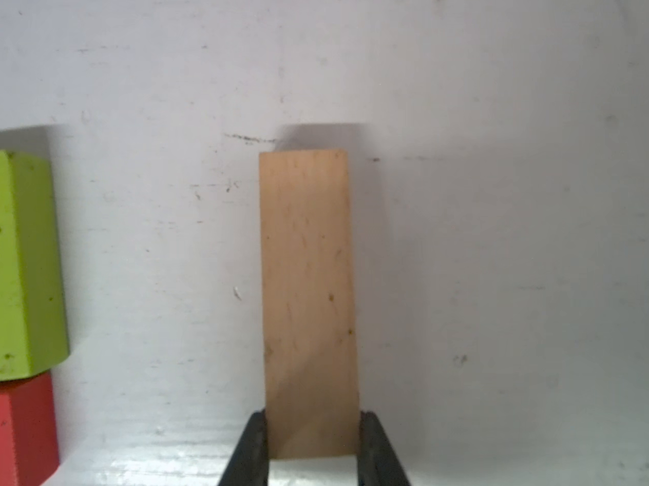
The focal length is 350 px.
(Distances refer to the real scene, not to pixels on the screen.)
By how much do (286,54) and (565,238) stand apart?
10.2 centimetres

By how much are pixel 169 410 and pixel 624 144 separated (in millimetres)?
161

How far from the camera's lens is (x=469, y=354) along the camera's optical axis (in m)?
0.11

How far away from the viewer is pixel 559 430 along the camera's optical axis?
4.34 inches

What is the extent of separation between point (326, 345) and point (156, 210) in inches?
2.58

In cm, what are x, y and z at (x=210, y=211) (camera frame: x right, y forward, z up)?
(-3.6, 10.7, 0.9)

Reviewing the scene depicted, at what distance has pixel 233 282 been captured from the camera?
10.8 cm

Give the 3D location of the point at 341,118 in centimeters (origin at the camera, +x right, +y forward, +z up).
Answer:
(0.5, 10.8, 3.7)

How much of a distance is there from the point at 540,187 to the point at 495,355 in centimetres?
5.0

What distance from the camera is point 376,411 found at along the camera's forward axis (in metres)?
0.11

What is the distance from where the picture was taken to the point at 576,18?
108 mm

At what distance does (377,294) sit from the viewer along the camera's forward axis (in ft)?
0.36

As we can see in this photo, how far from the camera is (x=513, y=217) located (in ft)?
0.36

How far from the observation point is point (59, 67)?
0.11m

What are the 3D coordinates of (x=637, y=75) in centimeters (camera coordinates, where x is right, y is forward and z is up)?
(9.6, 10.9, 4.8)

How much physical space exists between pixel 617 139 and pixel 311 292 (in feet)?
0.34

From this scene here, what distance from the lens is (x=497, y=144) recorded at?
10.9 centimetres

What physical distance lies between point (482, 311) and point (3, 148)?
6.26 inches
